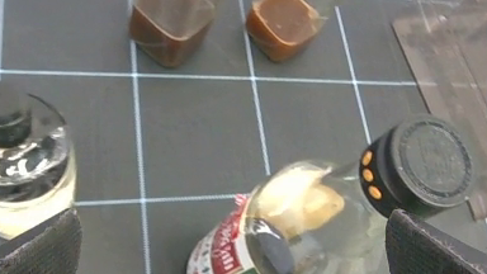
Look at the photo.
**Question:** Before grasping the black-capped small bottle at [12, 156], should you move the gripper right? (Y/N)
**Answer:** N

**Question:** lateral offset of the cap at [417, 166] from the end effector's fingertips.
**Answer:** Close to 56 millimetres to the right.

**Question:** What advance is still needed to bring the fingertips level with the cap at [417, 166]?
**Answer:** About 12 millimetres along the axis.

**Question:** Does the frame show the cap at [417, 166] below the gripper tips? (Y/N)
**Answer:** N.

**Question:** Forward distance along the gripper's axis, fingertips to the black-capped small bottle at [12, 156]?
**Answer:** Something like 77 millimetres.

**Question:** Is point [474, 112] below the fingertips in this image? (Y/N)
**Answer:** N.

